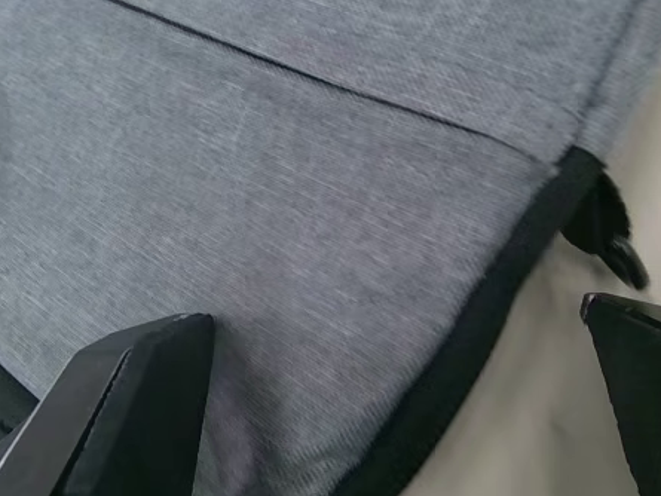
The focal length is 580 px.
What's the distance from my viewpoint to point (67, 392)? Tell me briefly.

66 millimeters from the camera.

How far is point (121, 422) from where the picture was taken? Tell me briefly.

About 62 millimeters.

Which is the more distant of point (486, 352) and point (94, 317)? Tell me briefly.

Point (94, 317).

Please tell me whether point (49, 104) or point (642, 394) is farther from the camera. Answer in a sentence.

Point (49, 104) is more distant.

